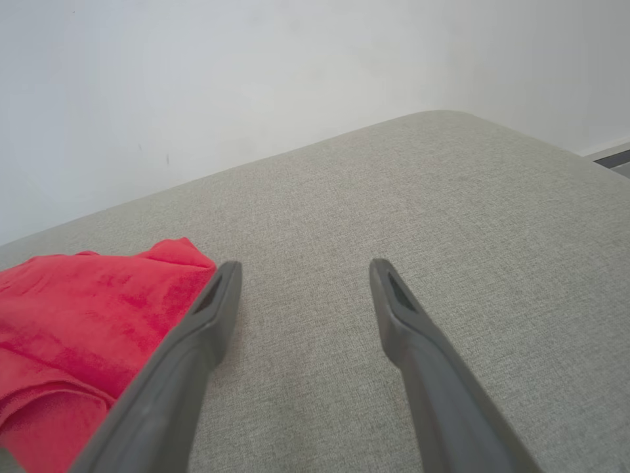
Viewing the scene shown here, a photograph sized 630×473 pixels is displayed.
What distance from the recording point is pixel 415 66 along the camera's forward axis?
60.2cm

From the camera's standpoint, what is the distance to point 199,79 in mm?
554

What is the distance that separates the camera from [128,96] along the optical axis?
0.548m

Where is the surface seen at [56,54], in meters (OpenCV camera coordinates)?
(-0.399, -0.281, 0.499)

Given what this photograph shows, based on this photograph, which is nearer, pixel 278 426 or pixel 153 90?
pixel 278 426

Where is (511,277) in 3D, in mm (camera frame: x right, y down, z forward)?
(123, 26, 197)

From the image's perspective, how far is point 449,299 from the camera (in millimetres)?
192

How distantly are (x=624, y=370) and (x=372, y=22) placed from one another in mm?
592

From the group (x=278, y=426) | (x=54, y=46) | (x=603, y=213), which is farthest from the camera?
(x=54, y=46)

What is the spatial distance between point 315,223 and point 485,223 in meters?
0.133

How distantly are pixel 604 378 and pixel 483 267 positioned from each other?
85 mm

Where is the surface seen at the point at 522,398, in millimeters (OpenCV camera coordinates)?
(99, 77, 144)

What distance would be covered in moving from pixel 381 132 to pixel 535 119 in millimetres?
475

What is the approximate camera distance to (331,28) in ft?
1.806

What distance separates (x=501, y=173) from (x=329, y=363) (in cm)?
23.5

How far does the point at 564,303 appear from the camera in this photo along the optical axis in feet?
0.579

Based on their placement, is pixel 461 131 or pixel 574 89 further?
pixel 574 89

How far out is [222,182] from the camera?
418 millimetres

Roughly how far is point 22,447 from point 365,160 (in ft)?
1.162

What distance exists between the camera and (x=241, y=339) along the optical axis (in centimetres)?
19.8

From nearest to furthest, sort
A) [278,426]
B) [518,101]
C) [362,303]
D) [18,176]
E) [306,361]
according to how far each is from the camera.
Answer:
[278,426]
[306,361]
[362,303]
[18,176]
[518,101]

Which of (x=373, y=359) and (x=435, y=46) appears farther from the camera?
(x=435, y=46)

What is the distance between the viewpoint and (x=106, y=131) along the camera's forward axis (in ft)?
1.858
